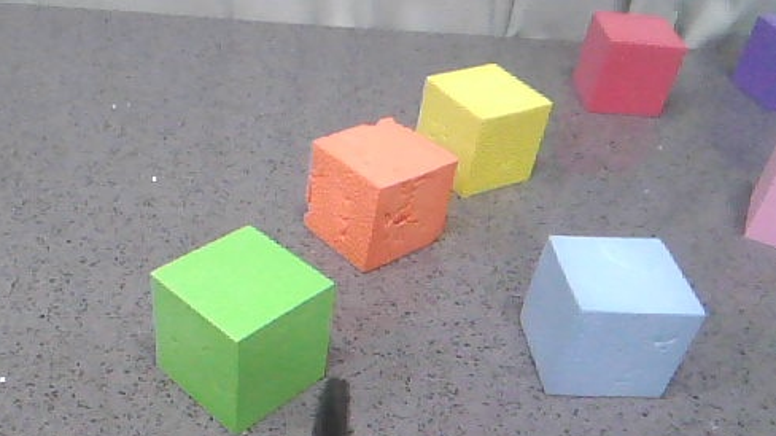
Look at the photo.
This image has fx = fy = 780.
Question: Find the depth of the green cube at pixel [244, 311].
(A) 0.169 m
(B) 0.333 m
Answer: B

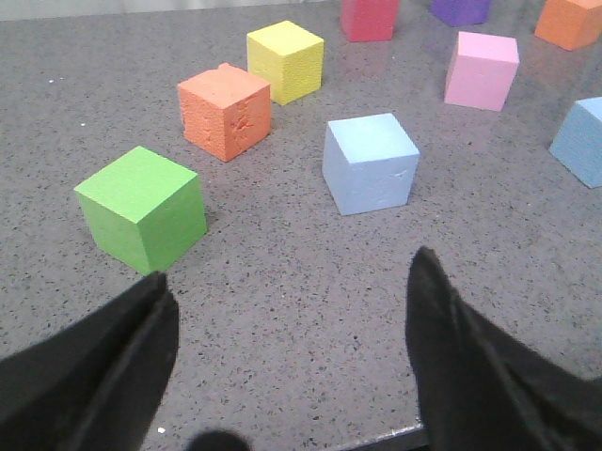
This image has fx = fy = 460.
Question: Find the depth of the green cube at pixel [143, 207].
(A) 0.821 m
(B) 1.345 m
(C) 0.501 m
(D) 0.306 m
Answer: D

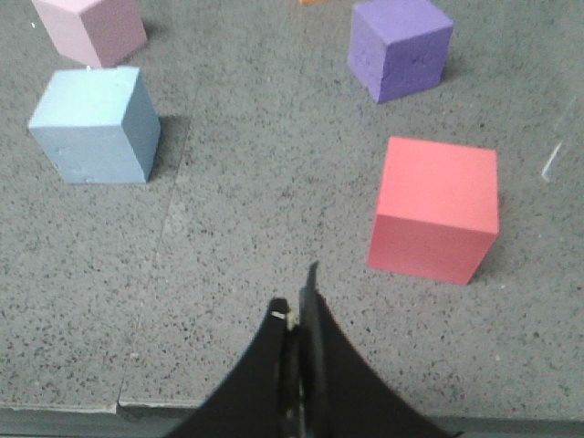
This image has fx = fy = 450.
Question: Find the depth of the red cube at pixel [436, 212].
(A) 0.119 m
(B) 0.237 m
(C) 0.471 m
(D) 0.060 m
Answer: B

